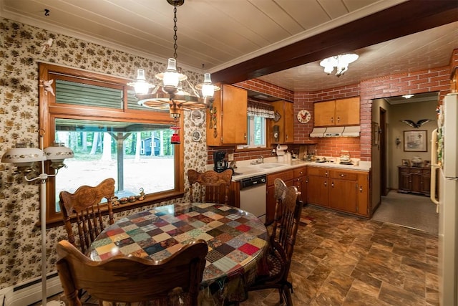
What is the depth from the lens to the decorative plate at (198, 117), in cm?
296.6
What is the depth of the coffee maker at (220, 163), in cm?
313.1
